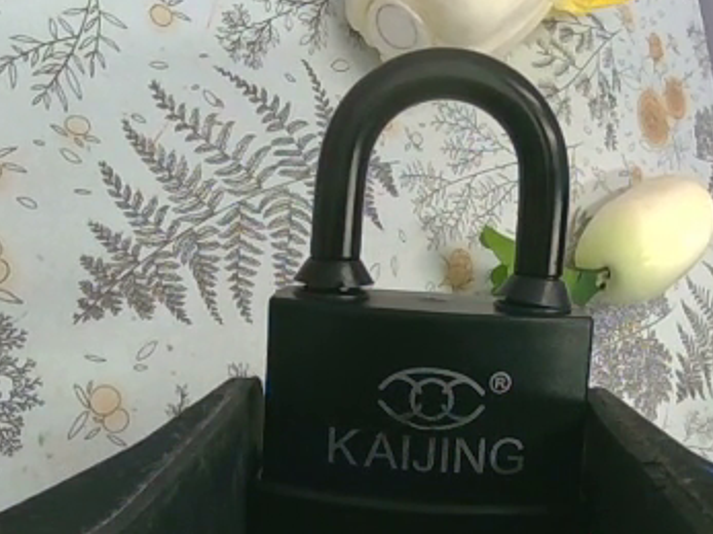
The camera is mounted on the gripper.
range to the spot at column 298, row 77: 13 inches
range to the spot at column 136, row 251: 11 inches
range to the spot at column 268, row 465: 5 inches
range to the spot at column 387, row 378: 5 inches
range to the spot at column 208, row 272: 12 inches
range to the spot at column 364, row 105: 5 inches
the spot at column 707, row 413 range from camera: 21 inches
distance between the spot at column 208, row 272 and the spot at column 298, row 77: 4 inches
